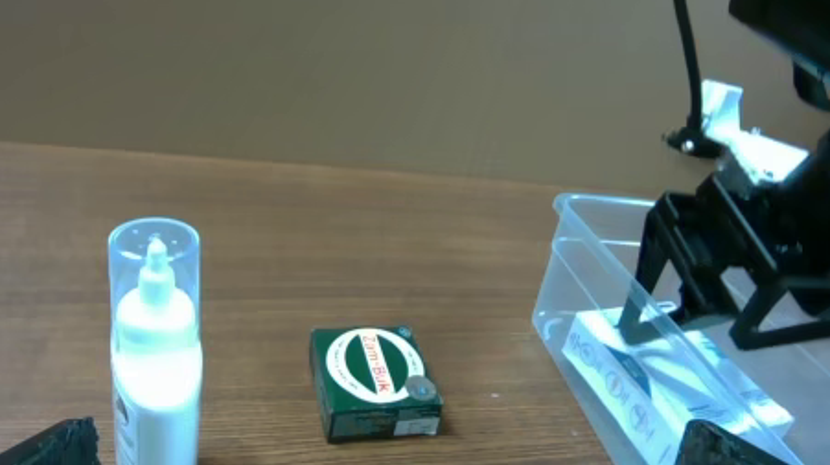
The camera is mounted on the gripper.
Q: If this photo were cropped to just its left half, would most of the bottle @ column 155, row 249 survive the crop?
[1] yes
[2] no
A: 1
Q: Would a gripper entering from the left border of the photo reach the bottle @ column 155, row 249 sooner than one entering from the right border?
[1] no
[2] yes
A: 2
